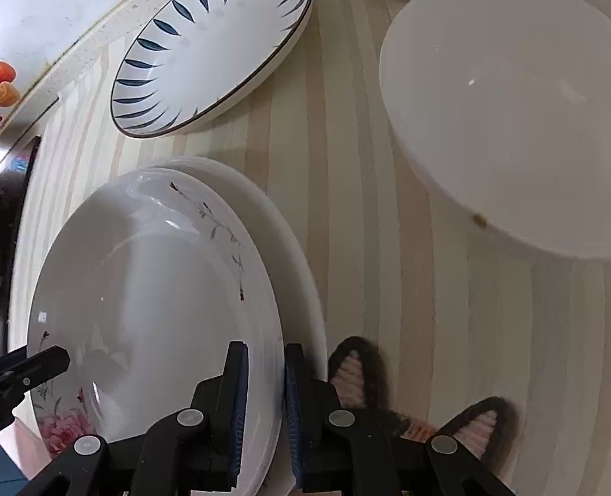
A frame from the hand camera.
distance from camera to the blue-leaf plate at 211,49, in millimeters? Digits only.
221
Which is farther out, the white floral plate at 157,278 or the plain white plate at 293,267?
white floral plate
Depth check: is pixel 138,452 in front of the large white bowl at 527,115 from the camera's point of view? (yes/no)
Yes.
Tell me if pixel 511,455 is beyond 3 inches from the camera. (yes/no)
Yes.
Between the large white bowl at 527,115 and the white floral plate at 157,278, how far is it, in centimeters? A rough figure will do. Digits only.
21
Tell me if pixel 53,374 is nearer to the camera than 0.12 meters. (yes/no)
No.
